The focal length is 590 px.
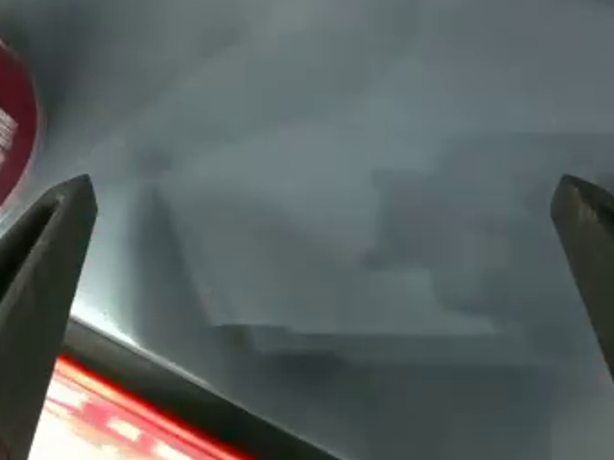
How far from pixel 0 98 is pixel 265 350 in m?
0.08

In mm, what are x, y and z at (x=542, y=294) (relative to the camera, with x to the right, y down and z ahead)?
(57, 16, 148)

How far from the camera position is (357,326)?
14.4cm

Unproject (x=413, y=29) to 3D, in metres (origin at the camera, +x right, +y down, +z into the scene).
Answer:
(0.030, -0.055, 0.165)

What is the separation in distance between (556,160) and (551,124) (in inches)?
0.40

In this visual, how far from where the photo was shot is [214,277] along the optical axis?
0.14m

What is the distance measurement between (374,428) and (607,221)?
0.219ft

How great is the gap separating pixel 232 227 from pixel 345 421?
0.05 meters

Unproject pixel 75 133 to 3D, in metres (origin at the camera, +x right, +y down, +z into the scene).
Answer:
(-0.061, -0.025, 0.154)

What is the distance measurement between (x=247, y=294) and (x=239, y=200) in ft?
0.08

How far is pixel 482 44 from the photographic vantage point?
16.5cm

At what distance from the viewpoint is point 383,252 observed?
149mm

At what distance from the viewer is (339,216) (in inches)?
5.94

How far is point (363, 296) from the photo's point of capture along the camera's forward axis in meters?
0.15

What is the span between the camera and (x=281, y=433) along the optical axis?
0.14m

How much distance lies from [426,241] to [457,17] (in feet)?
0.21

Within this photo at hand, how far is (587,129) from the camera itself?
159 millimetres

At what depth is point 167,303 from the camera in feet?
0.47
